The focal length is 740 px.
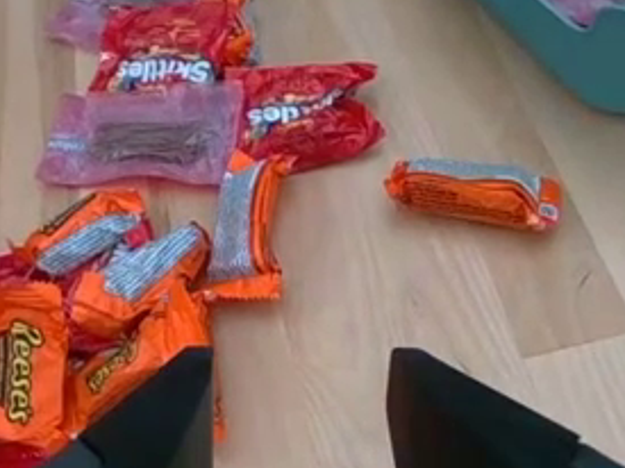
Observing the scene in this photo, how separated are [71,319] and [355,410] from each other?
0.129m

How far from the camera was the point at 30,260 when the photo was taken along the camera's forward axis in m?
0.336

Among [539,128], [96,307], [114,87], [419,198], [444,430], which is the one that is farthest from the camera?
[114,87]

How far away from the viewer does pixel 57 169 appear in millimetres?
392

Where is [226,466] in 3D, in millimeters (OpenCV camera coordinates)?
(-36, 97, 299)

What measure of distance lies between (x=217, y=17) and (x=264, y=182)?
0.417 ft

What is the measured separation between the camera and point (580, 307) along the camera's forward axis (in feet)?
1.051

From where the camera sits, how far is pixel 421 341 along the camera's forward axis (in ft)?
1.049

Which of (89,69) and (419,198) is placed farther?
(89,69)

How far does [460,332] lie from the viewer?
0.320m

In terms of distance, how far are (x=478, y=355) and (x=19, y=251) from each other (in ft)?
0.707

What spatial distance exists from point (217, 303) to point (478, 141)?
0.500 feet

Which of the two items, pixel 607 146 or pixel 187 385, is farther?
pixel 607 146

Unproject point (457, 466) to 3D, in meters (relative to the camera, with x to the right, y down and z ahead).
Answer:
(0.016, 0.025, 0.081)

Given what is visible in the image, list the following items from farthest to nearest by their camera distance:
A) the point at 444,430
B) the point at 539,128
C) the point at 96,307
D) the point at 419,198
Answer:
the point at 539,128 → the point at 419,198 → the point at 96,307 → the point at 444,430

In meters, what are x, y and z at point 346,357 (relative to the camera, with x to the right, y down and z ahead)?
(0.014, 0.054, 0.319)

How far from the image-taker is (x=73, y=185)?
386 millimetres

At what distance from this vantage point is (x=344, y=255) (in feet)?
1.138

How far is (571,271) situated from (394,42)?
0.166 meters

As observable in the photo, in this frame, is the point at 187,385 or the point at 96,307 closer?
the point at 187,385

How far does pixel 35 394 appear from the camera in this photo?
1.003 feet

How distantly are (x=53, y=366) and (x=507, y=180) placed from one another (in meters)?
0.217

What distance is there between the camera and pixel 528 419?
0.082m
